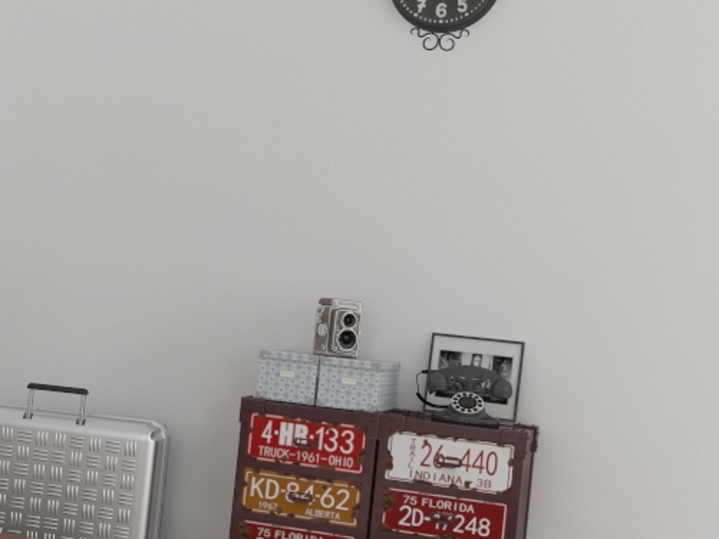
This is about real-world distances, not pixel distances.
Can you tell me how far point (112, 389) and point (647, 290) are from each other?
1563mm

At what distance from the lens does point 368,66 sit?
11.9ft

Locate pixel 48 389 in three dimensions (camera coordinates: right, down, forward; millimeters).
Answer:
(-861, 331, 3478)

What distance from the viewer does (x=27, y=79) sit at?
3.88 metres

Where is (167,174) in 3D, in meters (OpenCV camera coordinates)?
(-0.57, -0.28, 3.75)

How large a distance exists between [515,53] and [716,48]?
20.6 inches

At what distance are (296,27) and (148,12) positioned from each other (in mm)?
470

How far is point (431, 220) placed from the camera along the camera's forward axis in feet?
11.6

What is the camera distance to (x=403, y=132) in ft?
11.8

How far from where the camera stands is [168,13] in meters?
3.78

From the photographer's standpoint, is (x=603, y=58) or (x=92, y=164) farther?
(x=92, y=164)

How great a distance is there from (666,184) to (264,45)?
1204 millimetres

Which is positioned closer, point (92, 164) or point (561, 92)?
point (561, 92)

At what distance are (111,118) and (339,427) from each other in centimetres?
123

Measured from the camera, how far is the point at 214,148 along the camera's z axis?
3719 millimetres

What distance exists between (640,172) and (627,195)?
7 cm

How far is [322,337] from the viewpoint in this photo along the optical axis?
3.42m

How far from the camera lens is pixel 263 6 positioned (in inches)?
146

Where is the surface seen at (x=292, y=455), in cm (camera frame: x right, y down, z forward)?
(-18, 49, 331)

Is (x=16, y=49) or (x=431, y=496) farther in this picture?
(x=16, y=49)

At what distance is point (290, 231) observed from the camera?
365cm

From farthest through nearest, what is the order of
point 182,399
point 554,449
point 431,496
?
point 182,399
point 554,449
point 431,496

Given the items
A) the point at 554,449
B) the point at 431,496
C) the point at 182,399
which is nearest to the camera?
the point at 431,496
